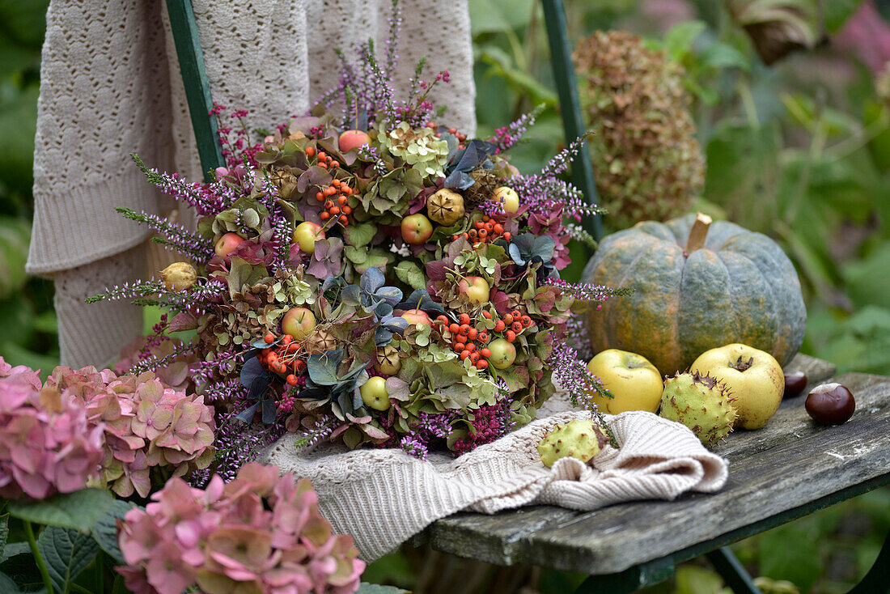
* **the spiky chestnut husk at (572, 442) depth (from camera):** 79.0 cm
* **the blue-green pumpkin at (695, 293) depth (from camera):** 95.7 cm
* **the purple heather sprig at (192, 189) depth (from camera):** 81.9 cm
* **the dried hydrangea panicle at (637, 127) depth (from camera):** 113.8 cm
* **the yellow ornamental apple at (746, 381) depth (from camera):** 88.6 cm
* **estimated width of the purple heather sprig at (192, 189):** 1.7 cm
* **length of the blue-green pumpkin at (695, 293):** 19.4 cm
